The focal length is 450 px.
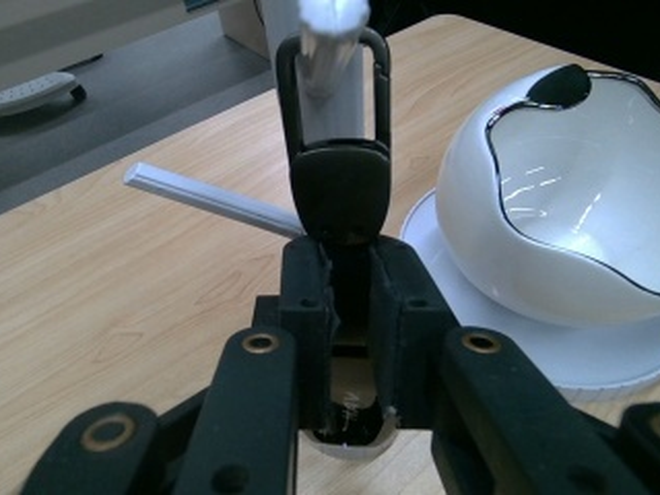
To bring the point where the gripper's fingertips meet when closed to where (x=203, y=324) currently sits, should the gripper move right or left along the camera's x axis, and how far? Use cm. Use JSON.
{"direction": "left", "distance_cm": 8.1}

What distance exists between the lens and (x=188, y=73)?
171.0 cm

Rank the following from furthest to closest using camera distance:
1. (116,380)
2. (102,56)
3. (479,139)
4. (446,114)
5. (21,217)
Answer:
(102,56)
(446,114)
(21,217)
(116,380)
(479,139)

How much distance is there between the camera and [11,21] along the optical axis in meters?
1.02

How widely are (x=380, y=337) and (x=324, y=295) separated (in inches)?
0.63

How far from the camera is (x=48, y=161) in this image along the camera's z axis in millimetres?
1377

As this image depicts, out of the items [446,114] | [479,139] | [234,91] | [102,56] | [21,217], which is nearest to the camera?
[479,139]

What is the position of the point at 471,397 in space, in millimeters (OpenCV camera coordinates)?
(20, 21, 64)

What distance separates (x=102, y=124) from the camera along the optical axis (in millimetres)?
1499

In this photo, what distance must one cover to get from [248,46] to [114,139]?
0.71 m

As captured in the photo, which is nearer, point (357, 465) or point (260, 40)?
point (357, 465)

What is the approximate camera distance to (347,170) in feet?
0.32

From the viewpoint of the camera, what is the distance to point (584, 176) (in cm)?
27.4

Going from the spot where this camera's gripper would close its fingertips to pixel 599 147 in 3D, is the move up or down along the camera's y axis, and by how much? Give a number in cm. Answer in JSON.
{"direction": "up", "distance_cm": 6.3}

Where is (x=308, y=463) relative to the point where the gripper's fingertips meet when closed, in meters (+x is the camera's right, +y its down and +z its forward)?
(-0.013, 0.100, 0.106)

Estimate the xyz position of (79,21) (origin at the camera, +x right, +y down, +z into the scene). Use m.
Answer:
(-0.652, -0.589, 1.108)

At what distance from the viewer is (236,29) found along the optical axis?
1853 mm

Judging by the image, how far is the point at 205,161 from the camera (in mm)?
383

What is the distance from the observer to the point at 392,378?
84mm

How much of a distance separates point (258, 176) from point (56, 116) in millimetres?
1577

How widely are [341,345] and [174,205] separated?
27.5 centimetres

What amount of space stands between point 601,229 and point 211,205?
24.4 cm

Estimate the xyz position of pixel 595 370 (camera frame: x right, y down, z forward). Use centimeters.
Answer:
(13.2, 6.1, 23.2)

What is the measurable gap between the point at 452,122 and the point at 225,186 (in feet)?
0.68

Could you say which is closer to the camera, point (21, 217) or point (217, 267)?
point (217, 267)

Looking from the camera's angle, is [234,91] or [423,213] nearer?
[423,213]

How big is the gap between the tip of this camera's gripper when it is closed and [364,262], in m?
0.007
